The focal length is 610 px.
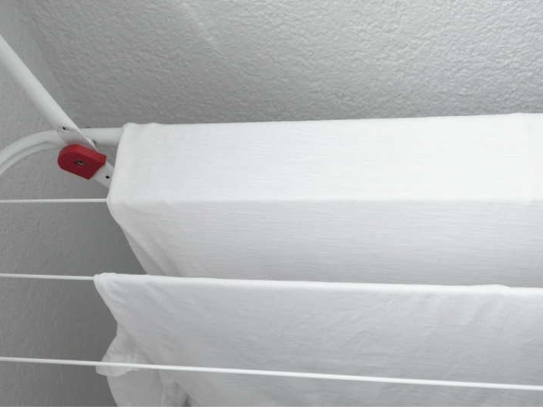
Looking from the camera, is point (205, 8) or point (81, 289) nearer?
point (205, 8)

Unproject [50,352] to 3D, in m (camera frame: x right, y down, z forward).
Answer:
(-0.38, 0.26, 1.04)

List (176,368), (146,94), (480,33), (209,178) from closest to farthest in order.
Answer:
(176,368) < (209,178) < (480,33) < (146,94)

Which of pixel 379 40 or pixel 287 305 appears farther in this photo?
pixel 379 40

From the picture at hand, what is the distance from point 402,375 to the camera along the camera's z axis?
0.71m

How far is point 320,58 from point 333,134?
26 centimetres

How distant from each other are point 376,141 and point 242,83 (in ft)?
1.14

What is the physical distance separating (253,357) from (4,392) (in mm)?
437

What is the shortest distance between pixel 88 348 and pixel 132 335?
18.7 inches

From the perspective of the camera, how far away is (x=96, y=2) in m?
0.89

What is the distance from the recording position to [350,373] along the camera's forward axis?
28.3 inches

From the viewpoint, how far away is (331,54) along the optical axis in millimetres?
902

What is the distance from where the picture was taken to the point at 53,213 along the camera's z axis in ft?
3.49

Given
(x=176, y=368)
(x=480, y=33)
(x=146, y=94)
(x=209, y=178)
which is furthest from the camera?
(x=146, y=94)

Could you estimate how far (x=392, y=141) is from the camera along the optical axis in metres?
0.68

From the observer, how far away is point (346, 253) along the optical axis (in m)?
0.70

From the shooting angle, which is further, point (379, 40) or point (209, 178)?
point (379, 40)

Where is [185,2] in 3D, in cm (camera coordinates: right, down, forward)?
(-12, -29, 86)

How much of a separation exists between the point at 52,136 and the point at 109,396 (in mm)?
660

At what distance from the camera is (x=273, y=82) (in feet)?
3.13

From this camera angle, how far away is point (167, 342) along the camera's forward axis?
0.73m

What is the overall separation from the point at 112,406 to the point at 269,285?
2.49 ft

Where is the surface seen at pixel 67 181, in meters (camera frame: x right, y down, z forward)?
(-0.37, -0.04, 1.11)
